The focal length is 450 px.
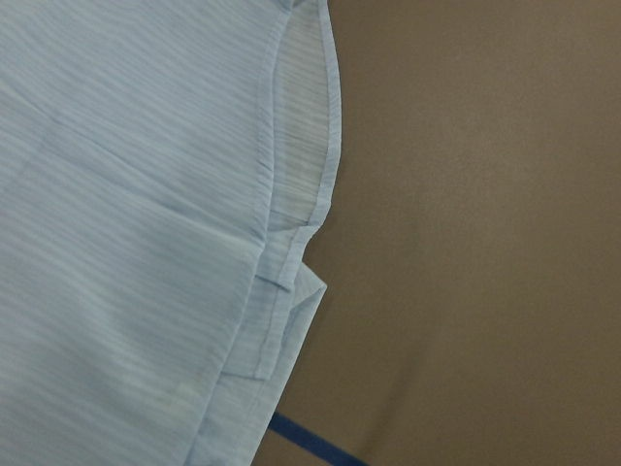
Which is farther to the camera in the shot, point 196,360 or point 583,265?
point 583,265

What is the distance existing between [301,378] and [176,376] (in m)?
0.068

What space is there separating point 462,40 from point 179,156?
0.199 metres

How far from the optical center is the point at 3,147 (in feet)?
0.807

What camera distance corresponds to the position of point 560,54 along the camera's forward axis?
1.013 feet

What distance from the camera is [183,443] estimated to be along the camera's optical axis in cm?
23.5

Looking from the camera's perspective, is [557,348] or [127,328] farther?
[557,348]

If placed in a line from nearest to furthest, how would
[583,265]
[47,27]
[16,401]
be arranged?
[16,401], [47,27], [583,265]

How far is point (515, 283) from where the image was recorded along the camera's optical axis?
0.901 feet

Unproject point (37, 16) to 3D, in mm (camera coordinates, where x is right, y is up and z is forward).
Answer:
(-158, 124, 257)

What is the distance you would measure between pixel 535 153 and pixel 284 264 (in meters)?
0.180

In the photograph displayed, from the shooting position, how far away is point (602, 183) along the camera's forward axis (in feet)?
0.971

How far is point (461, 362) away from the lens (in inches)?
10.32

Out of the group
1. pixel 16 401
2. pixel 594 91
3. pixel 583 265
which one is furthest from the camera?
pixel 594 91

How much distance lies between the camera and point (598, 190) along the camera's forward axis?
0.967 ft

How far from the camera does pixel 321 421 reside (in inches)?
9.73

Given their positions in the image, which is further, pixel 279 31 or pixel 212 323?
pixel 279 31

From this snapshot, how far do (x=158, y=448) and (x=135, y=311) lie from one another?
0.237 ft

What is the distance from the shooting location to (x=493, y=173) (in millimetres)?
286

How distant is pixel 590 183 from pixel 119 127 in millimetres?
297

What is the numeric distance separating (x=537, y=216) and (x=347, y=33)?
0.168 metres

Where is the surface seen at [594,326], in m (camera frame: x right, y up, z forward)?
(0.175, -0.059, 0.278)

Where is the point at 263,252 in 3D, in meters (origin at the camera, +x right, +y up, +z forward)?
(-0.027, -0.012, 0.255)
